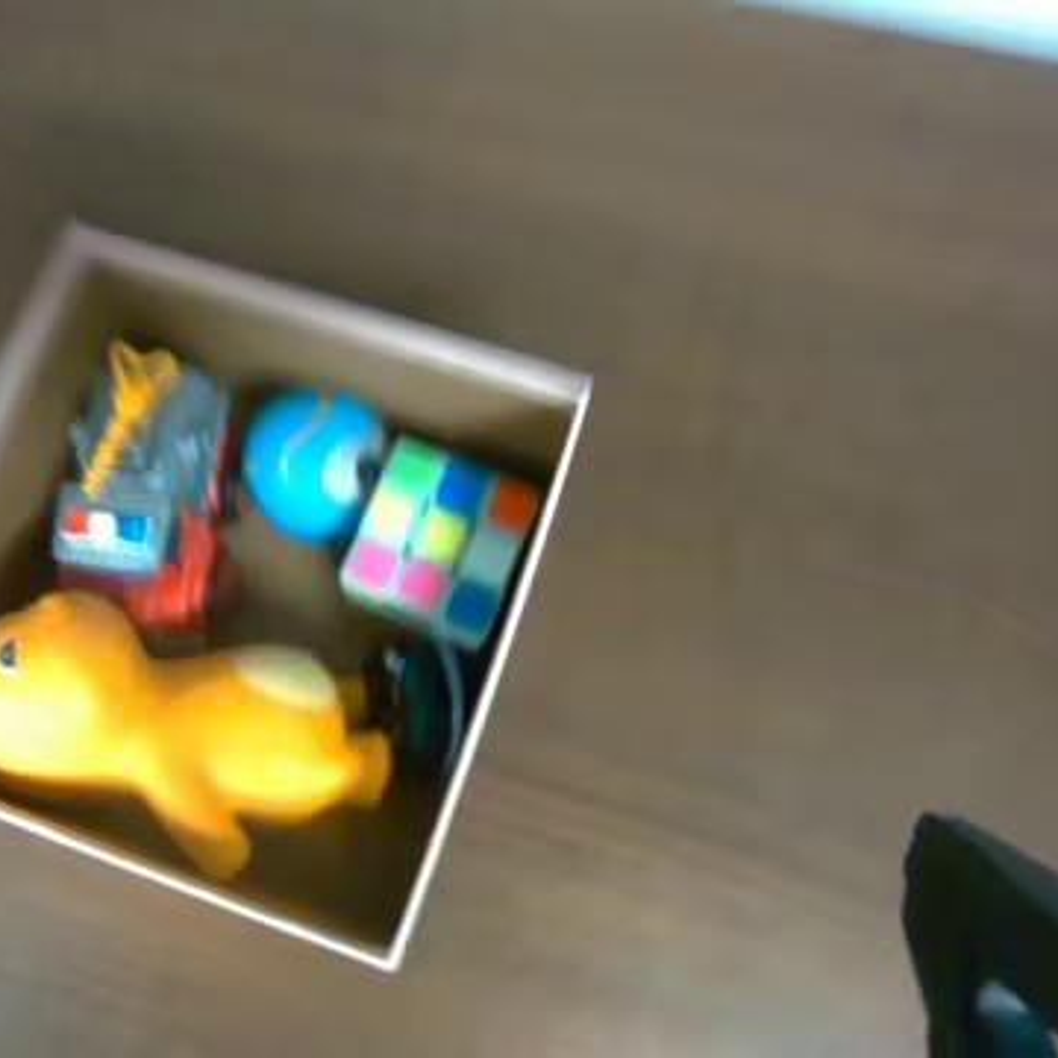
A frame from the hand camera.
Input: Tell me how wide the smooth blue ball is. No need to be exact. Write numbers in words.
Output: Five centimetres.
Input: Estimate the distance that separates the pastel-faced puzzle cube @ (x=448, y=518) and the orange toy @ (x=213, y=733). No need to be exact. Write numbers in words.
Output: Eleven centimetres.
